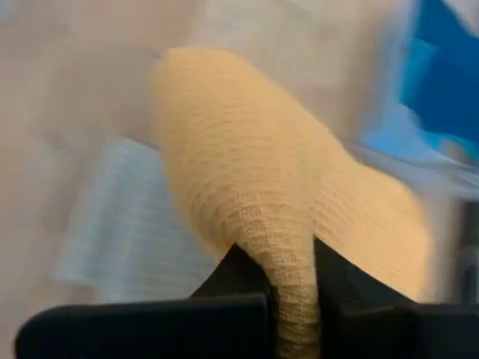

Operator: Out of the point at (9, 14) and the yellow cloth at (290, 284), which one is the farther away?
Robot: The point at (9, 14)
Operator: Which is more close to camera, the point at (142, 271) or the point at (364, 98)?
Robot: The point at (142, 271)
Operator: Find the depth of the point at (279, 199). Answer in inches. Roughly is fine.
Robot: Approximately 3 inches
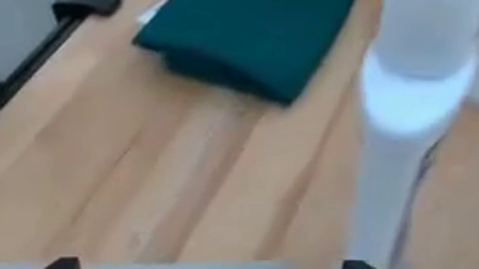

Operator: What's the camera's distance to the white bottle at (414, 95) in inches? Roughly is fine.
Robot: Approximately 7 inches
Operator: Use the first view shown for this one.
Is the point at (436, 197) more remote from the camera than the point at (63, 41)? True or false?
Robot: True
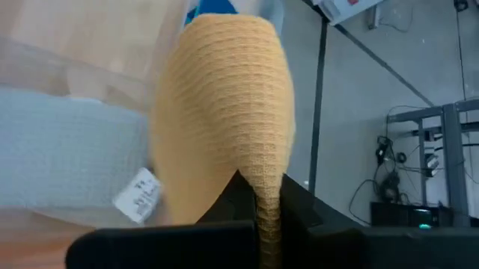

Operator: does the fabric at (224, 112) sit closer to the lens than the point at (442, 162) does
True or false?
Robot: True
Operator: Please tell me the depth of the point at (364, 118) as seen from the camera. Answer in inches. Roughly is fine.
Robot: Approximately 88 inches
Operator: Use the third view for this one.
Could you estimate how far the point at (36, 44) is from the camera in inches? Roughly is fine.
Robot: Approximately 11 inches
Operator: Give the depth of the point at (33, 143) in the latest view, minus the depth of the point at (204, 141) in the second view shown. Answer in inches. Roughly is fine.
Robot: -5 inches
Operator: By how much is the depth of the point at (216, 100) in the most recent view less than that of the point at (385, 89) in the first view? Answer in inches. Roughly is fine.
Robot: 7 inches
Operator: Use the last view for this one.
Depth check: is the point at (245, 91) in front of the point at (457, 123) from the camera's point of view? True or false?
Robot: True
